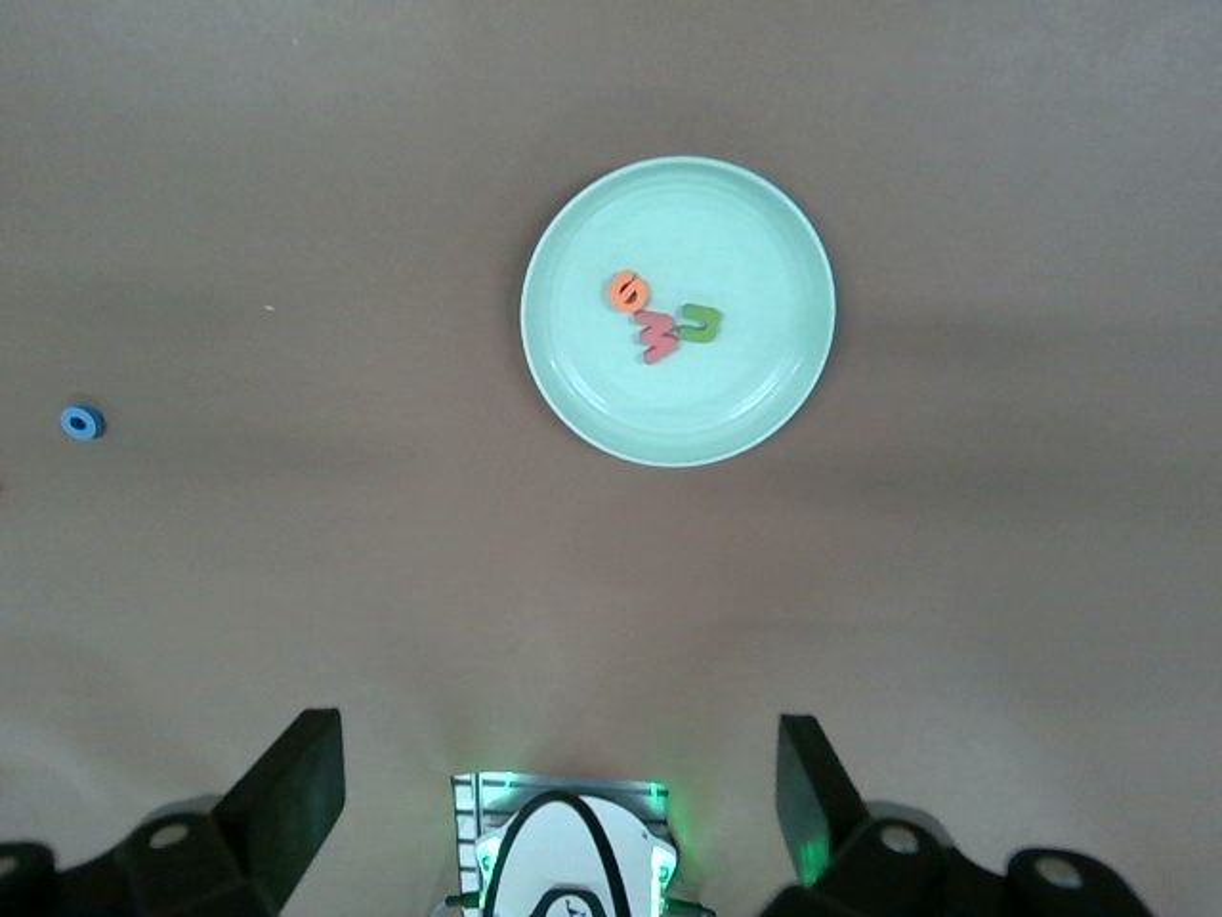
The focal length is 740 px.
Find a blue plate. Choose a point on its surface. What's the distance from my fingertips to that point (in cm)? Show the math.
Where the fingertips would meet: pixel (567, 730), depth ≈ 16.4 cm
Blue plate: pixel (715, 237), depth ≈ 46.2 cm
Forward = object depth − fingertip depth = 46.2 − 16.4 = 29.8 cm
Right of the fingertips ≈ 7.3 cm
Down from the fingertips ≈ -20.0 cm
Total distance = √(forward² + right² + down²) = √(29.8² + 7.3² + (-20.0)²) = 36.6 cm
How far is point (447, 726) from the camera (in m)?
0.64
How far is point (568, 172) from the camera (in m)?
0.46
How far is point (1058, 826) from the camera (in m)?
0.67
